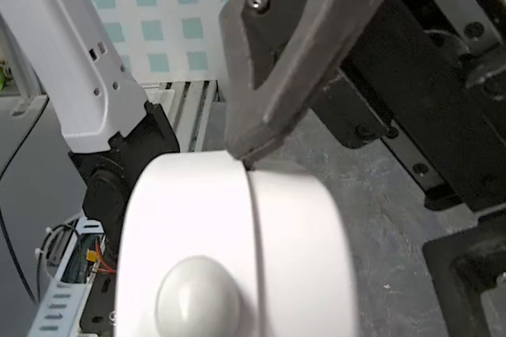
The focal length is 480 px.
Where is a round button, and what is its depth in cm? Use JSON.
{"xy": [197, 305], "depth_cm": 7.1}
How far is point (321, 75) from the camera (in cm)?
10.8
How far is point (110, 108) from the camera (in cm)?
37.2
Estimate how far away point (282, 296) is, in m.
0.078
